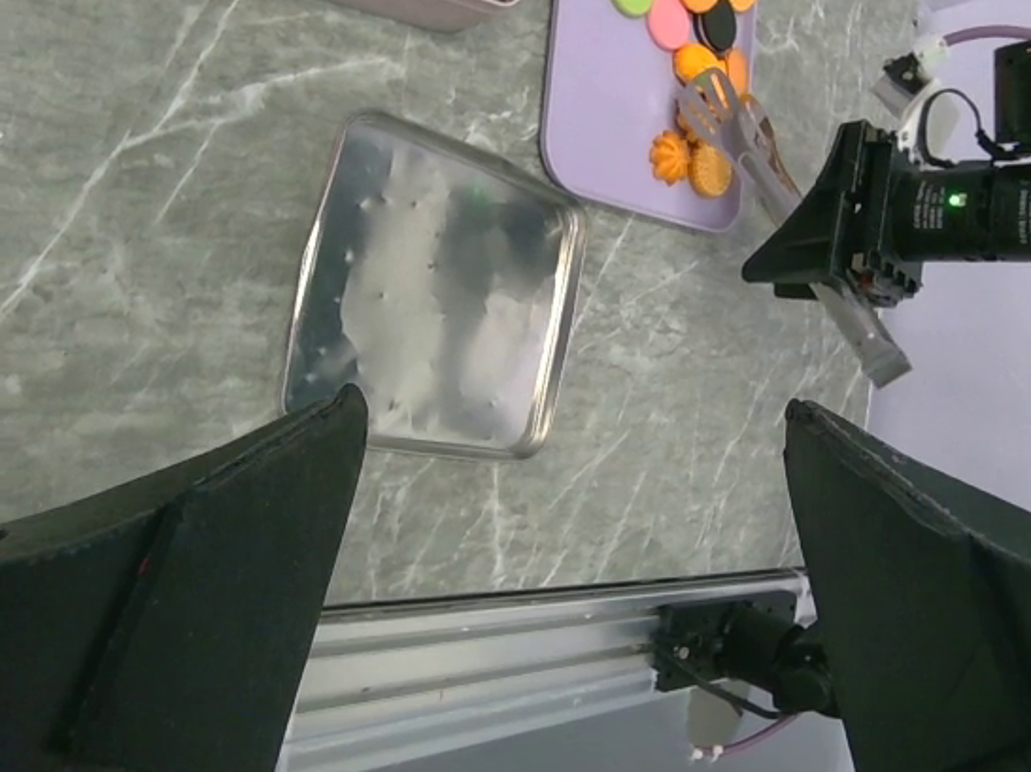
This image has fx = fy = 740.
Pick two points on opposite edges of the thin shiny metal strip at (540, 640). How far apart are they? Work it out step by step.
Physical size ≈ 9.7 cm
Edges: (536, 594), (548, 725)
Size in pixels = √((548 − 536)² + (725 − 594)²) = 132 px
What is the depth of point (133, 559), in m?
0.08
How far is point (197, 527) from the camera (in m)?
0.09
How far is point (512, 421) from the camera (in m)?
0.50
